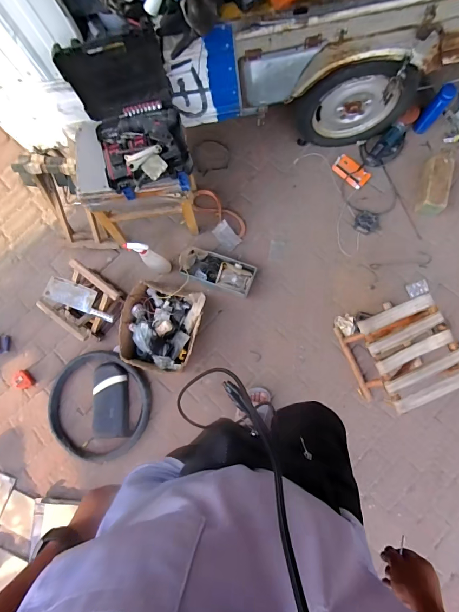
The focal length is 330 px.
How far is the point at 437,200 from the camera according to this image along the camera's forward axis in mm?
1320

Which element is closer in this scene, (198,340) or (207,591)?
(207,591)

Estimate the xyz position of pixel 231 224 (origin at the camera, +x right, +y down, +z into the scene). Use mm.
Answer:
(8, -350, 1423)

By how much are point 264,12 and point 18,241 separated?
1.31m

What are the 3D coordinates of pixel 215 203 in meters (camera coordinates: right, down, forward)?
(-0.059, -0.438, 1.423)

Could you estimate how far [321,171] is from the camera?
56.03 inches

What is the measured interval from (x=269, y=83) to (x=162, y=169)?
1.514ft

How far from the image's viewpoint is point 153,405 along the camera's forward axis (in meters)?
1.36

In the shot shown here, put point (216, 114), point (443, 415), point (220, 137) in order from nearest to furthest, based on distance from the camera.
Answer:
1. point (216, 114)
2. point (443, 415)
3. point (220, 137)

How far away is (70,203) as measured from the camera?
146.4 cm

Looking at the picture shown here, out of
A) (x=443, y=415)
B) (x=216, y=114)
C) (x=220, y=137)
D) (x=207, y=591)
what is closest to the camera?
(x=207, y=591)

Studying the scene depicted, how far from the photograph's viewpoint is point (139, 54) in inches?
34.25

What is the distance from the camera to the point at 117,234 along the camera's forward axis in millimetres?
1319

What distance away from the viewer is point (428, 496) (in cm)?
124.6

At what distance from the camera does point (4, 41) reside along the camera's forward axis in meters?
0.83

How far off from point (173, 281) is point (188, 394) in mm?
469

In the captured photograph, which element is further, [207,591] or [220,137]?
[220,137]

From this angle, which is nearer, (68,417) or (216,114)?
(216,114)

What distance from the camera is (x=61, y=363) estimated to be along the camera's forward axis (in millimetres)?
1413

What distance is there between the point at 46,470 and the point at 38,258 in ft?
2.90

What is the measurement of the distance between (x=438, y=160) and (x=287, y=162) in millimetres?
597

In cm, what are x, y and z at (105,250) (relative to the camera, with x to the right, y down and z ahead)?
(-53.3, -23.8, 142.3)

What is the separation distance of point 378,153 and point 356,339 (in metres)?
0.79
